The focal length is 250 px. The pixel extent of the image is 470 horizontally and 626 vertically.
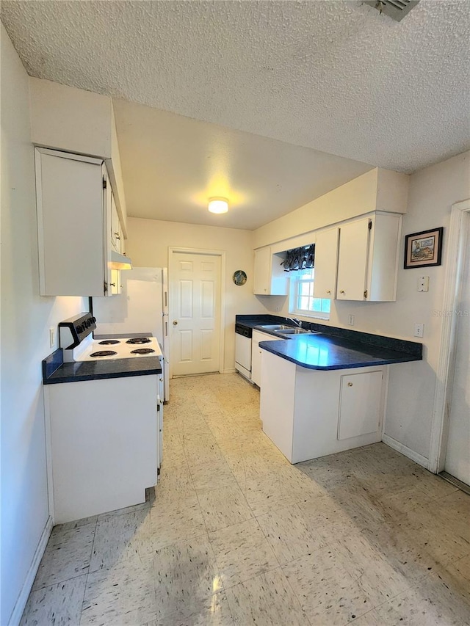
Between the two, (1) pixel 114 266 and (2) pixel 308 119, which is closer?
(2) pixel 308 119

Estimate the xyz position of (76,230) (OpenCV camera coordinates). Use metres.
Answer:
(-0.87, -0.45, 1.40)

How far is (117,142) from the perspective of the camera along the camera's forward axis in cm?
180

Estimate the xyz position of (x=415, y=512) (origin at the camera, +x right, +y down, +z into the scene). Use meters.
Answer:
(1.17, 1.30, 1.65)

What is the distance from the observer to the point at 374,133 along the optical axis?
166 cm

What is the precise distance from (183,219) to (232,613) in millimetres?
3833

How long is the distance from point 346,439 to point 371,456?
0.75ft

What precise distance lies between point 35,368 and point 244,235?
3.60 meters

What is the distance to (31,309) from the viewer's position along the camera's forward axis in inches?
49.4

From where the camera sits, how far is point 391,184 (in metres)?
2.18

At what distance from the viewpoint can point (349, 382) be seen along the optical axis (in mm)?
2227

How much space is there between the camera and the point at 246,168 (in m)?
2.19

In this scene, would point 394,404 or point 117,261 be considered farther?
point 394,404

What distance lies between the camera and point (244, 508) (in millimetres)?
1655

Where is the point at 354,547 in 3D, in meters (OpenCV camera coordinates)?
(0.66, 1.30, 1.41)

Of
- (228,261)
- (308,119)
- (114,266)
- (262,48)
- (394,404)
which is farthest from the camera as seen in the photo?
(228,261)

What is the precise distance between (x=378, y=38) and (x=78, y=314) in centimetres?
244

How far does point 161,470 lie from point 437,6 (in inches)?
114

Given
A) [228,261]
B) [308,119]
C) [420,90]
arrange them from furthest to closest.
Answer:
[228,261] → [308,119] → [420,90]

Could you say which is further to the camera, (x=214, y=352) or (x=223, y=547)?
(x=214, y=352)

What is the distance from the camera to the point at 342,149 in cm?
184

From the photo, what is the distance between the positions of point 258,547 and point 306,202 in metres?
3.12

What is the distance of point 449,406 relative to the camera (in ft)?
6.57
